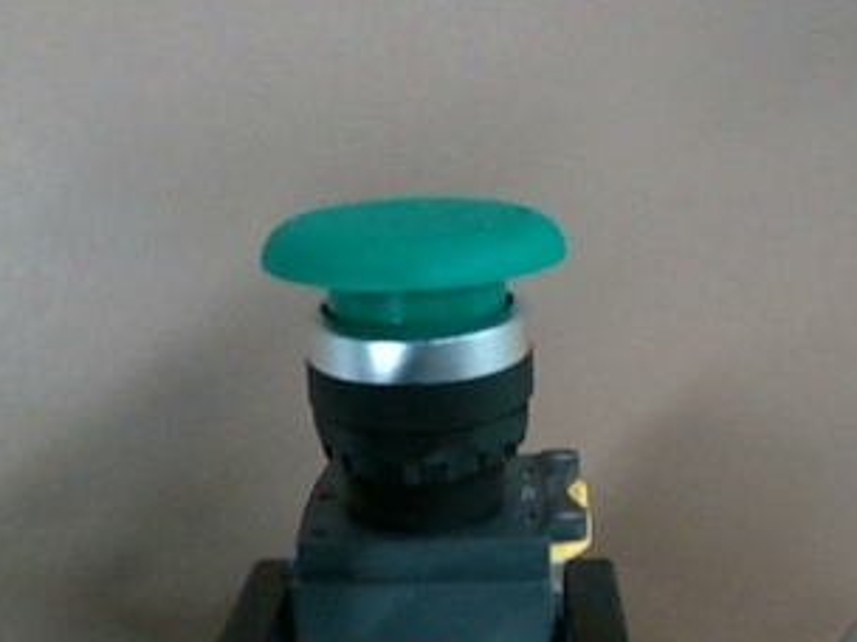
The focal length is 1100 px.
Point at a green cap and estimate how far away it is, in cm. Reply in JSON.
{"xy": [404, 268], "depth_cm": 12.9}
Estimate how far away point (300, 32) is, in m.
0.321
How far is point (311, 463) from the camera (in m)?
0.357
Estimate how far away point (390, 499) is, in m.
0.136
